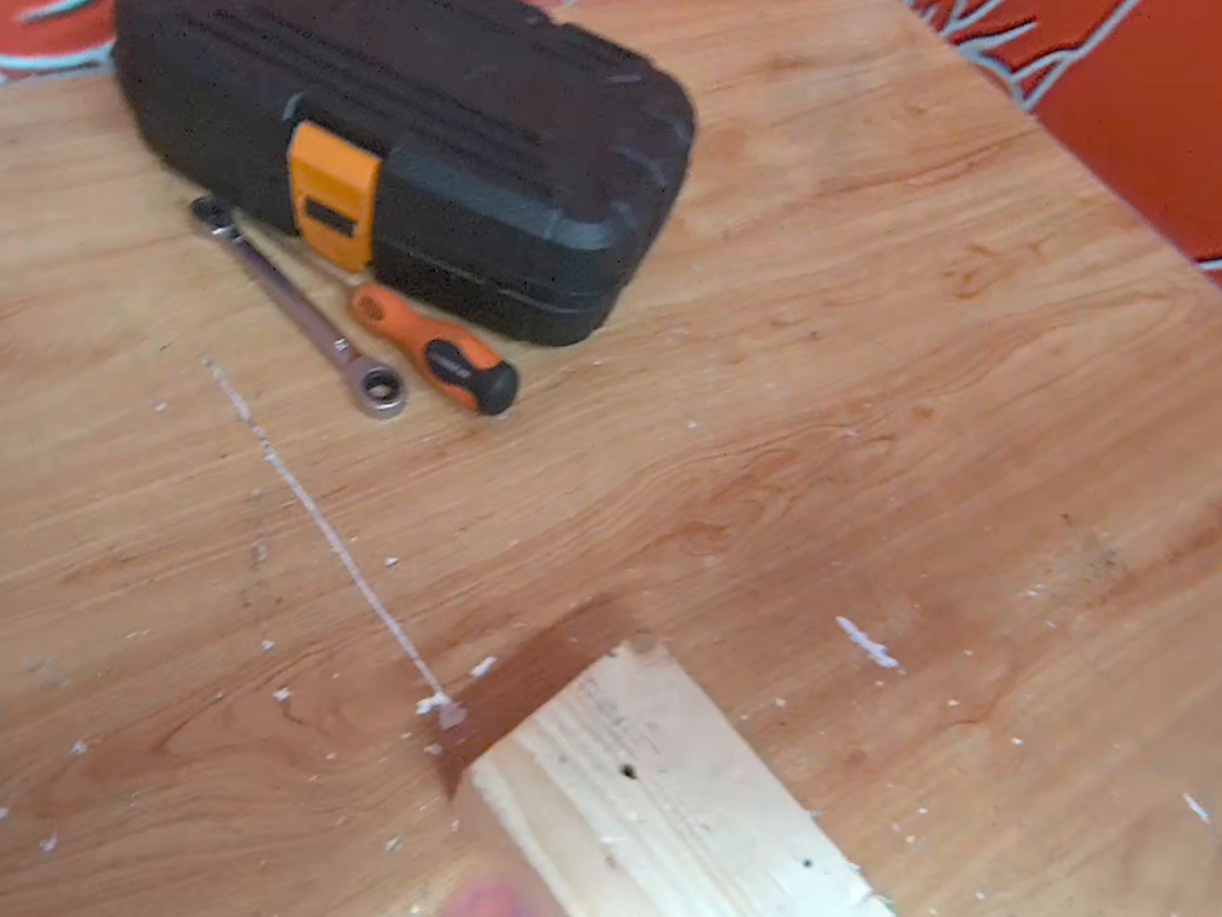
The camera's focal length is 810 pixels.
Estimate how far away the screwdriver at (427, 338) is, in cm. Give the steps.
Actual size ~ 8.4 cm
Opposite edges: (362, 287), (511, 405)
Size in the image = sqrt((511 - 362)**2 + (405 - 287)**2) = 190 px
Distance from the camera = focal length * actual size / size in the image = 810 * 8.4 / 190 = 35.8 cm
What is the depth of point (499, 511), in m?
0.330
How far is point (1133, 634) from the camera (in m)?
0.354
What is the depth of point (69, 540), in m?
0.294
